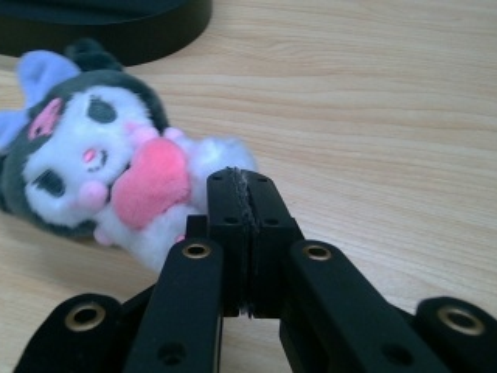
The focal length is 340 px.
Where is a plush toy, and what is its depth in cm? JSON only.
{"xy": [97, 173], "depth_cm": 12.0}
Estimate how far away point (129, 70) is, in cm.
21.6
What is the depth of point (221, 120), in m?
0.192
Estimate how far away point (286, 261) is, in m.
0.073
